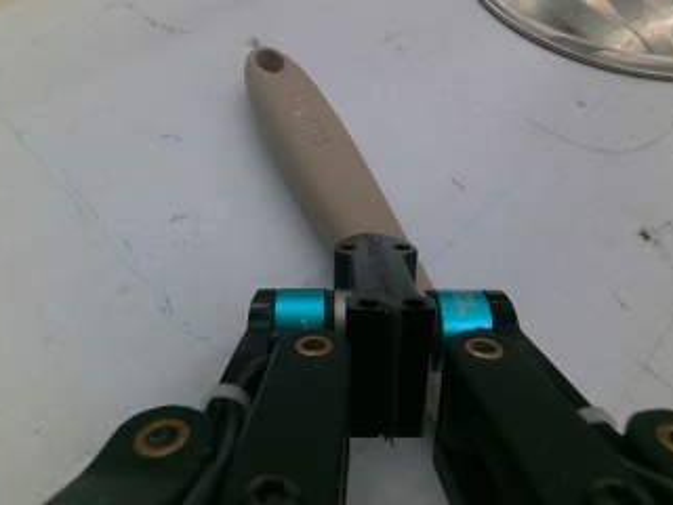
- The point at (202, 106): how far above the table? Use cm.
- 0.0 cm
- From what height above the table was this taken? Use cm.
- 11.0 cm
